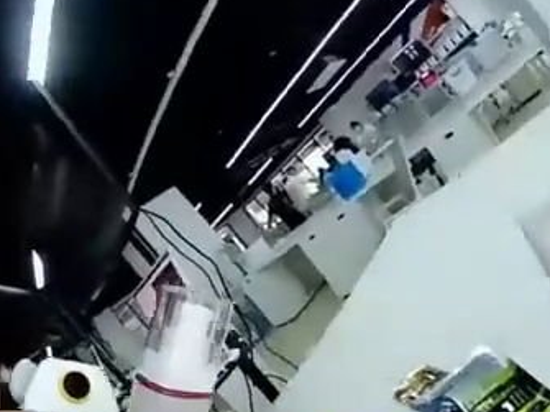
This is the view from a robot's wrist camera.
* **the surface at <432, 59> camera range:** 4.1 m
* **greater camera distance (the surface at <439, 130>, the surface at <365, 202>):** The surface at <365, 202>
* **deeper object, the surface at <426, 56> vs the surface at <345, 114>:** The surface at <345, 114>
